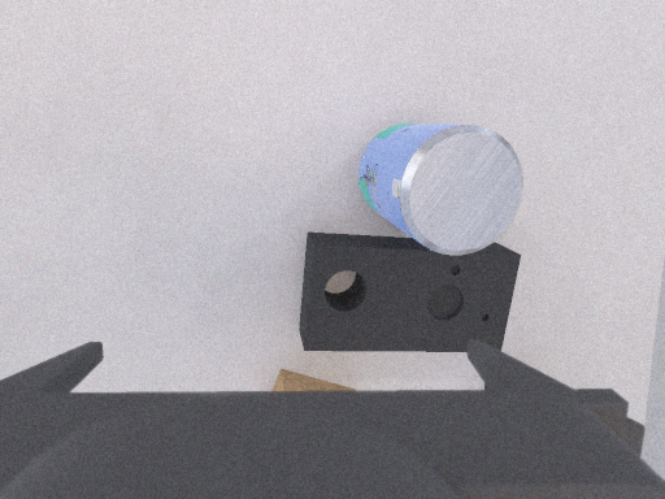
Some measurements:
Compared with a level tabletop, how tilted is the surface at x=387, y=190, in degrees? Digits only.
90
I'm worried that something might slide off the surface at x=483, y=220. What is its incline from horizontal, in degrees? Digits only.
0
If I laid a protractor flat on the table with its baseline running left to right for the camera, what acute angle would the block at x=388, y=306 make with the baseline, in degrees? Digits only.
6
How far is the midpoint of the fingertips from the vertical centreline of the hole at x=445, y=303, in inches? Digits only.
6.0
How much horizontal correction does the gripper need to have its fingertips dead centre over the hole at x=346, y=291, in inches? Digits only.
3.2
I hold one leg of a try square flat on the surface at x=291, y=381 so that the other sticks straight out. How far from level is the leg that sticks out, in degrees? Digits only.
0
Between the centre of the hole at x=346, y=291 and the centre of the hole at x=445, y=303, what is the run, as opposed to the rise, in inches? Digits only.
3.1
